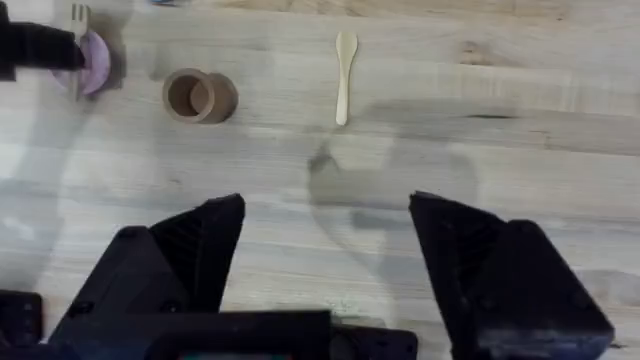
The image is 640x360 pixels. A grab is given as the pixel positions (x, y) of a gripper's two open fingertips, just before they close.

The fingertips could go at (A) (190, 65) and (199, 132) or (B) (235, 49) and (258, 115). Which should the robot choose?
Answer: A

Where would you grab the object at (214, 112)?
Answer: [[195, 132], [207, 63]]

